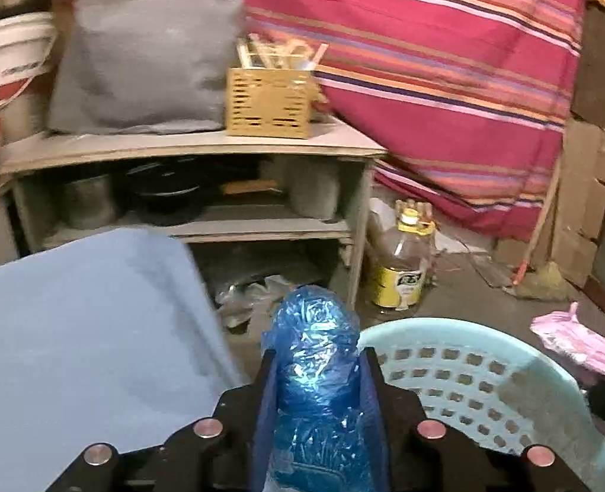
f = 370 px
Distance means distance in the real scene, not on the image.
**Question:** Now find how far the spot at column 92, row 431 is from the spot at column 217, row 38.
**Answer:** 674 millimeters

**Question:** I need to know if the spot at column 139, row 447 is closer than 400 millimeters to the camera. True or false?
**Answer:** true

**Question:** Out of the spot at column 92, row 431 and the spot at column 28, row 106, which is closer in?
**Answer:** the spot at column 92, row 431

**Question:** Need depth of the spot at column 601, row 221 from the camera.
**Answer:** 1164 millimeters

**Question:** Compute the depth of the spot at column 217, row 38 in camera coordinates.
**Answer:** 616 millimeters

